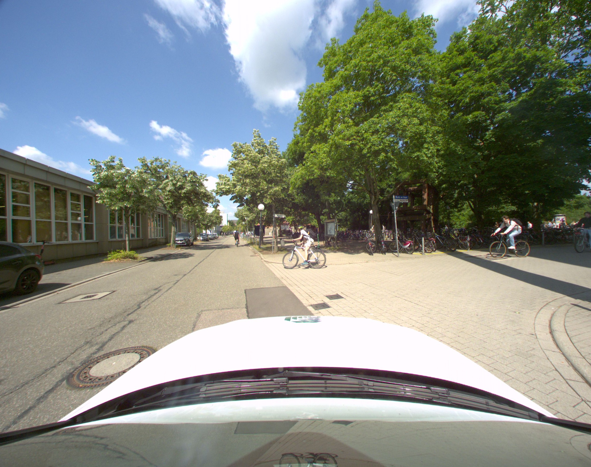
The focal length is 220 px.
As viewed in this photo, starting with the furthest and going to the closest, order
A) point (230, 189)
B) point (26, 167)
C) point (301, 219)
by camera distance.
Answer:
point (301, 219), point (230, 189), point (26, 167)

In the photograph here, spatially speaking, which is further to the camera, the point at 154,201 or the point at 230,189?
the point at 230,189

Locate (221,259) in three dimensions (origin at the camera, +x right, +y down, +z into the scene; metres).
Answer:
(-4.51, 1.55, 12.78)

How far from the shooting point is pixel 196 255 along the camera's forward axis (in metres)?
15.2

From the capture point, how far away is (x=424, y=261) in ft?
28.8

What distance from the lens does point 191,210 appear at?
30.0 meters

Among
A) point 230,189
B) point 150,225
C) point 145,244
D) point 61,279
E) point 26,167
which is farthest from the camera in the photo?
point 150,225

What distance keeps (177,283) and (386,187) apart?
36615 millimetres

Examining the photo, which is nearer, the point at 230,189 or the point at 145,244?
the point at 230,189

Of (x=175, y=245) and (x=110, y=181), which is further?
(x=175, y=245)

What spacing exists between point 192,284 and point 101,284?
322 centimetres

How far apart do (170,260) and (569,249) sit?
21.3 meters

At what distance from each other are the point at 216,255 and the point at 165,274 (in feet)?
23.5

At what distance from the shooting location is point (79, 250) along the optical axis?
534 inches

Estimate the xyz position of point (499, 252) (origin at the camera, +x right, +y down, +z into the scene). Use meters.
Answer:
(9.44, 0.96, 10.45)

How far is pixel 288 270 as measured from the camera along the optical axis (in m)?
8.64

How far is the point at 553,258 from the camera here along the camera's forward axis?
8610 mm

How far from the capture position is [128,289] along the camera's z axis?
621cm

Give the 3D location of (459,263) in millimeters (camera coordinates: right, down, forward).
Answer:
(5890, 1154, 8137)

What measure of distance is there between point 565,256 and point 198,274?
47.3 feet

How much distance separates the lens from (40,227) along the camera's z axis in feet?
36.7

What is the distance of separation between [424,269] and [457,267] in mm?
1221

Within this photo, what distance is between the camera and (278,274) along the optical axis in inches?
313
